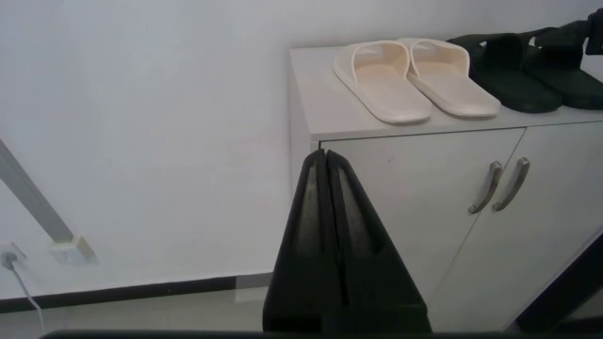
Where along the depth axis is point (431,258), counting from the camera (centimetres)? Point (431,258) sits about 48.8 cm away.
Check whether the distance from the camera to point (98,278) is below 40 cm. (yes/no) No.
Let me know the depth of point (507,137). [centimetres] Maybe 34.5 cm.
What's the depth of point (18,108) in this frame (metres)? Its depth is about 0.517 m.
